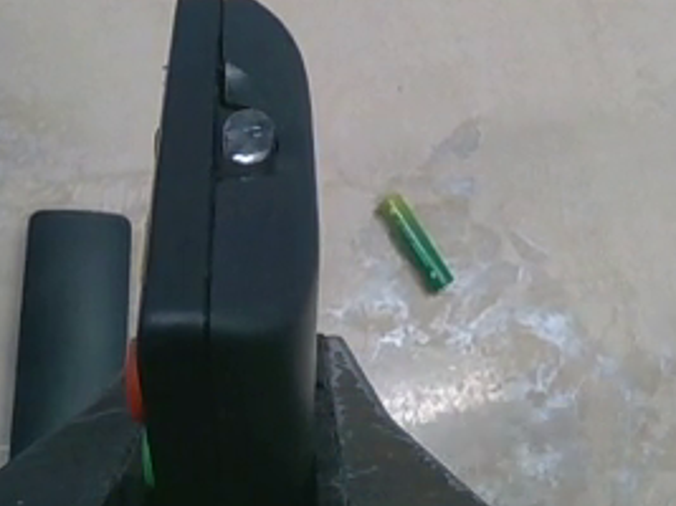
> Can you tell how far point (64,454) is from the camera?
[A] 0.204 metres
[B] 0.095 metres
B
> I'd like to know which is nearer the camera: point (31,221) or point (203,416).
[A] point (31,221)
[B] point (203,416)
B
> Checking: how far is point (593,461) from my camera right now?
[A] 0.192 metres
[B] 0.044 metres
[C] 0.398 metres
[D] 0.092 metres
C
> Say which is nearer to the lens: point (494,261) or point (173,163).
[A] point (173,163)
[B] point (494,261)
A
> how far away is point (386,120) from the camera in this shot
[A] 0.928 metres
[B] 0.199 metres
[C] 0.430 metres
C
